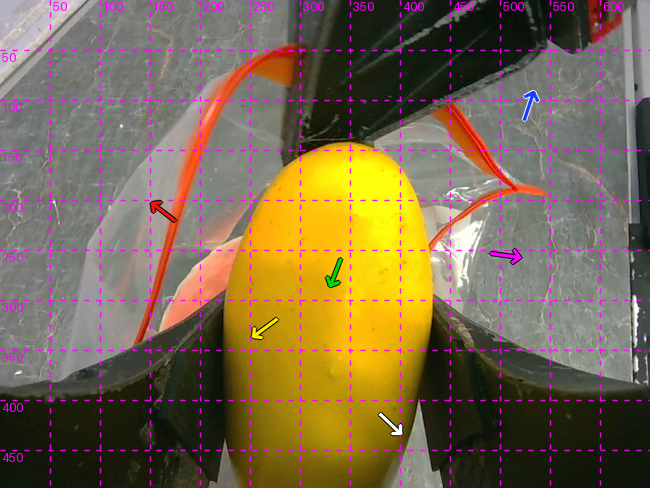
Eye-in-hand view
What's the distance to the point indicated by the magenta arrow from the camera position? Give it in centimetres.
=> That's 36.3 cm.
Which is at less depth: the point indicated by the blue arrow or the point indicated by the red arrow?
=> The point indicated by the red arrow is closer.
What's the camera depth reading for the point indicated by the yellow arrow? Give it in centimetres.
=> Maybe 9.4 cm.
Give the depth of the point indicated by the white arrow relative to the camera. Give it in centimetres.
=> It's about 9.8 cm away.
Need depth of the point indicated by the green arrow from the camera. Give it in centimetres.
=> Its depth is about 8.8 cm.
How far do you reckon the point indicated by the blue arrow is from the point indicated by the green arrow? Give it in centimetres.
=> I get 48.3 cm.
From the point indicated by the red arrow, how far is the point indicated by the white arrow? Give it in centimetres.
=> It comes to 36.5 cm.
